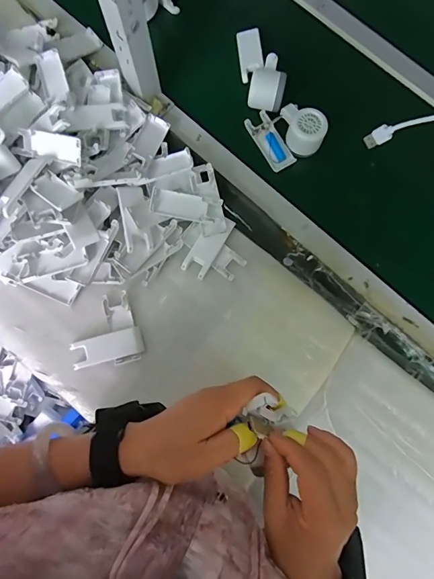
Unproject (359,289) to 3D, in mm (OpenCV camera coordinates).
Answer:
(220, 1, 584)

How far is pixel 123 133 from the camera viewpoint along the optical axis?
1.979 ft

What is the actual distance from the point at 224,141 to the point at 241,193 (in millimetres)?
104

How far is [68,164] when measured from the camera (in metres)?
0.562

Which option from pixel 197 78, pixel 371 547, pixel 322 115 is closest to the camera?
pixel 371 547

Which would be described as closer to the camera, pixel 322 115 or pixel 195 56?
pixel 322 115

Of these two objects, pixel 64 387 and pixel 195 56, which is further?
pixel 195 56

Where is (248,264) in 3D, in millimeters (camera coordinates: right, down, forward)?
(47, -37, 573)

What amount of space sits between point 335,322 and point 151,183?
35.4 cm

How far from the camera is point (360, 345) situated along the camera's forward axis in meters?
0.565

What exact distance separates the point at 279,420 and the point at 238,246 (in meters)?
0.313

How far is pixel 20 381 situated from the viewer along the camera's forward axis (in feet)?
2.201

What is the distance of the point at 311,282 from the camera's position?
23.04 inches

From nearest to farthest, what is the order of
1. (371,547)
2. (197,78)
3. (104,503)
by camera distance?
(104,503), (371,547), (197,78)

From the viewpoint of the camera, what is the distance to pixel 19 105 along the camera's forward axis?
56.5 centimetres

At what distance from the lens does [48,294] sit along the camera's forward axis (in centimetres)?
56.5

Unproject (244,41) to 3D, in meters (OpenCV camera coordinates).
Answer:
(0.047, -0.429, 0.655)

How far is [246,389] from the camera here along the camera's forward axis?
1.070ft

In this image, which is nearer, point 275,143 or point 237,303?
point 237,303

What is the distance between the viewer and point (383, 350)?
568mm

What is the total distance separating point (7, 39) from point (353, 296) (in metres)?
0.726

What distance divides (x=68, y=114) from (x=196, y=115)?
0.206 m

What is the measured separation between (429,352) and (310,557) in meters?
0.389
